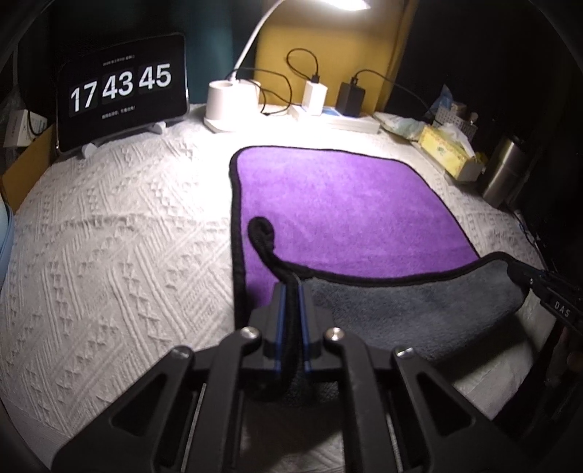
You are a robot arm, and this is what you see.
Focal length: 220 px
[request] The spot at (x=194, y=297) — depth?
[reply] 6 inches
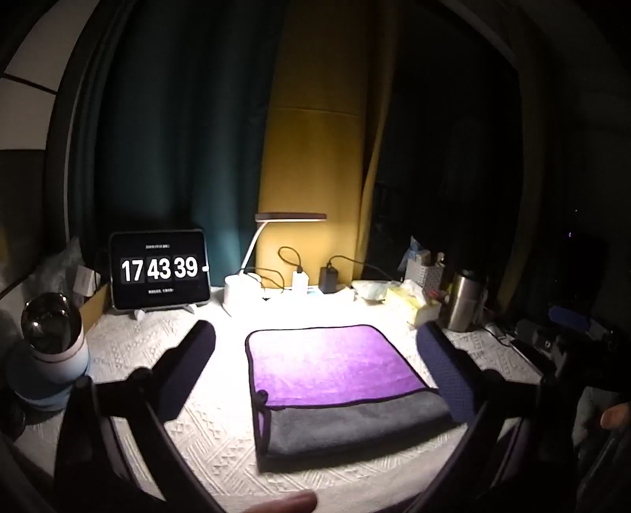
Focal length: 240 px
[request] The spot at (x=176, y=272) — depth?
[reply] 20 inches
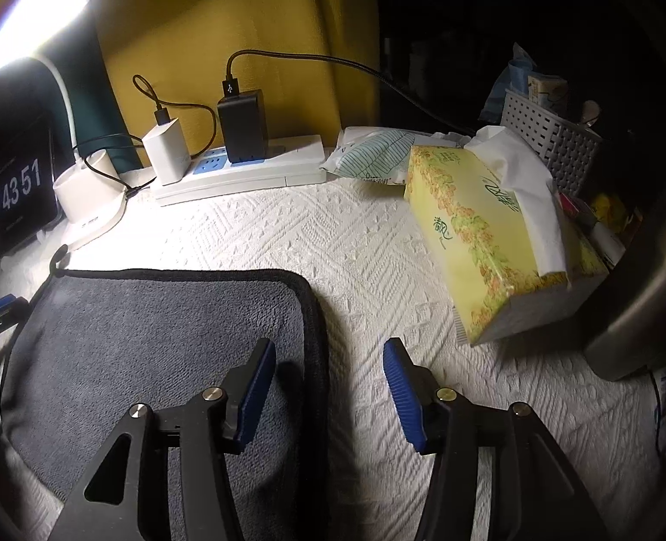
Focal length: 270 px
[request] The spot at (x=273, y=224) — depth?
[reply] 8 inches
